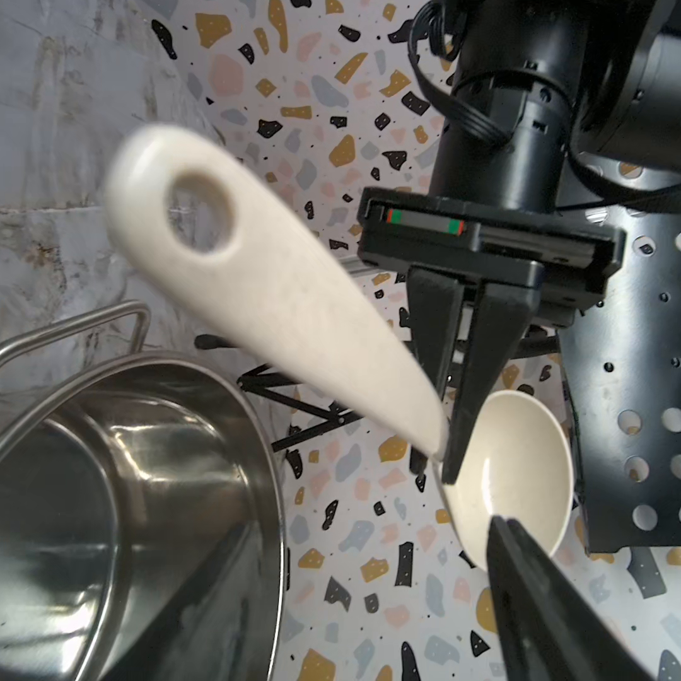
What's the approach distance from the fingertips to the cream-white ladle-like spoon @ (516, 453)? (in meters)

about 0.102 m

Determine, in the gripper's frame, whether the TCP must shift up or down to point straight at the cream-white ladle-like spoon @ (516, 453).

down

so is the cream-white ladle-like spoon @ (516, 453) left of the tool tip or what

no

